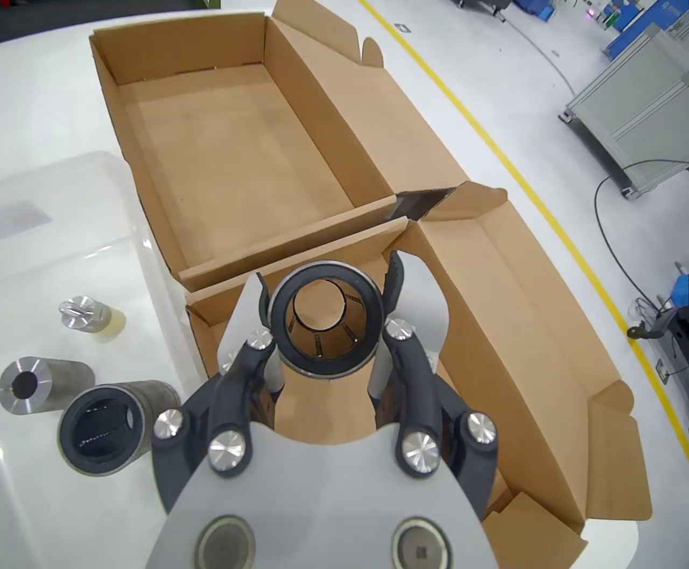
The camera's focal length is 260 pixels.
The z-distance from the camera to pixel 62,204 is 0.18 m.
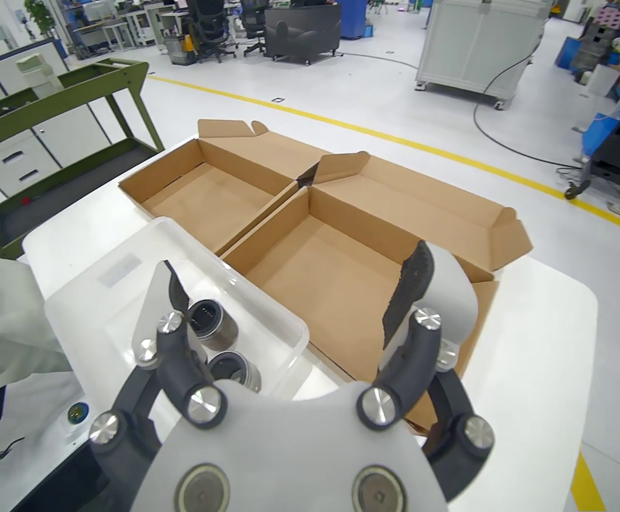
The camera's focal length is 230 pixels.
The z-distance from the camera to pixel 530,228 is 1.22 m.
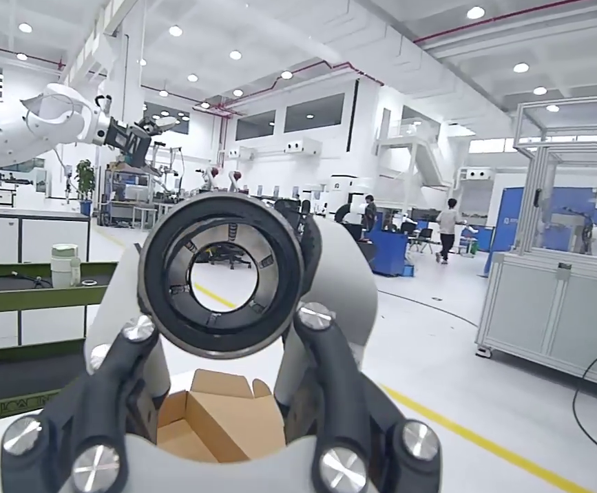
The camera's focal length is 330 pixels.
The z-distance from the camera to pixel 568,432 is 1.97 m.
